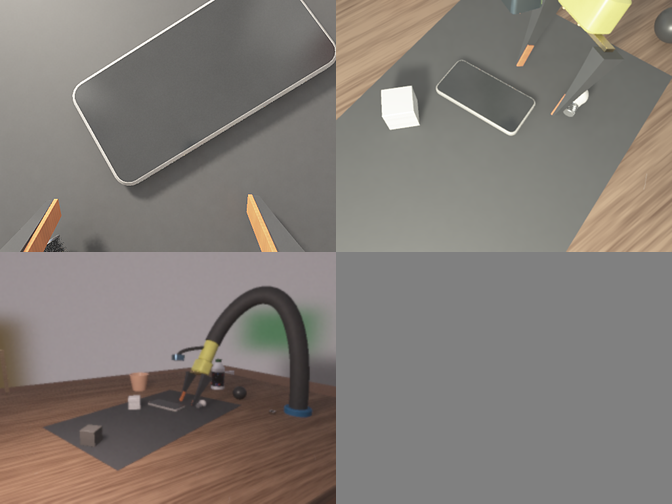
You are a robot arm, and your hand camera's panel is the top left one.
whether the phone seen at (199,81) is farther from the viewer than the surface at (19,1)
no
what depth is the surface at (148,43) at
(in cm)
approximately 17.1 cm
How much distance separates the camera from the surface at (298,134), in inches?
approximately 6.5 in
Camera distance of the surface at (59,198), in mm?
approximately 176 mm
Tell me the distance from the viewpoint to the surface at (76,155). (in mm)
approximately 178 mm
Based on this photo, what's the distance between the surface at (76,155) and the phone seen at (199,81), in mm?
approximately 85 mm
